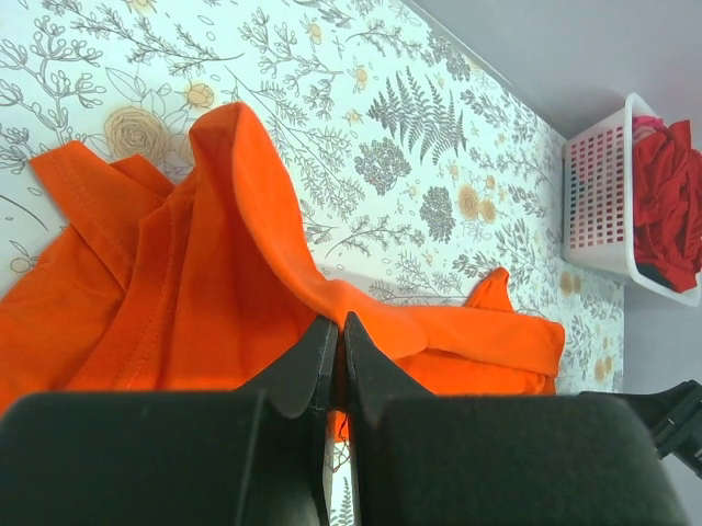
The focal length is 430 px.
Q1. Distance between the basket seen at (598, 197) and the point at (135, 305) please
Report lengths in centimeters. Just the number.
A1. 59.8

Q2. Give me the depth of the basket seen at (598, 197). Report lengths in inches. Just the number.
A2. 23.3

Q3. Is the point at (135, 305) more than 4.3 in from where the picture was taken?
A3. yes

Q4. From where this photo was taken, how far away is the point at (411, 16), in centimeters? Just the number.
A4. 45.4

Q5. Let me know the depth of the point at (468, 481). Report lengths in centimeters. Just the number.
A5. 2.9

